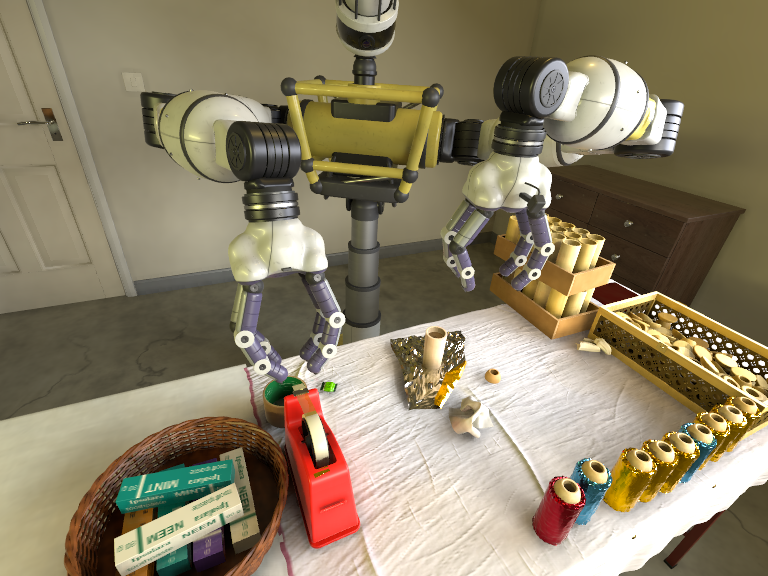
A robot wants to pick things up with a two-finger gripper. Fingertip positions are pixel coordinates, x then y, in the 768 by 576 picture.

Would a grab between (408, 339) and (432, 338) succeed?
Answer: No

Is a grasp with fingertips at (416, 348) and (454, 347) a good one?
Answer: Yes

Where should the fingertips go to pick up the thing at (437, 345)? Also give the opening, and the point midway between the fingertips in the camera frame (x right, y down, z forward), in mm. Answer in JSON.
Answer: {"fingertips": [[421, 348], [448, 346]], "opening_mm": 64, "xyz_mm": [115, 134, 859]}

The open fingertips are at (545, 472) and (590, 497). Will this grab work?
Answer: No

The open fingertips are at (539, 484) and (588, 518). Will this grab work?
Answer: Yes

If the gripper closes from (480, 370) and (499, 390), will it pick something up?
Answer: Yes

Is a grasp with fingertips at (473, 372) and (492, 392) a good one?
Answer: No

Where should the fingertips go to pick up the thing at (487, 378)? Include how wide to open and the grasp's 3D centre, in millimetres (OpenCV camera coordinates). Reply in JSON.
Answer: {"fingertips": [[480, 374], [505, 382]], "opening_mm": 56, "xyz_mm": [247, 206, 867]}

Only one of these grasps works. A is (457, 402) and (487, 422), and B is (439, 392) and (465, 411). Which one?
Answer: A

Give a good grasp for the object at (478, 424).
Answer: [[455, 408], [484, 425]]

